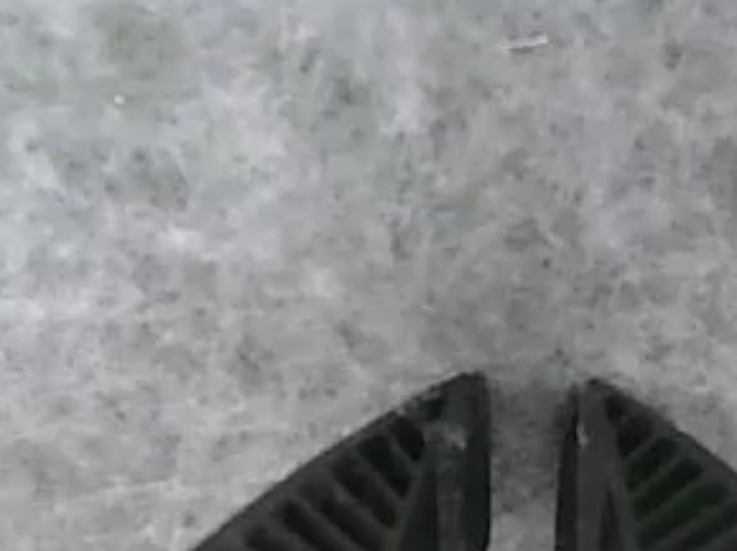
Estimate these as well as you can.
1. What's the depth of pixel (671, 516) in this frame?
Roughly 103 millimetres
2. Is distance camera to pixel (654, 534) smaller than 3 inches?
No
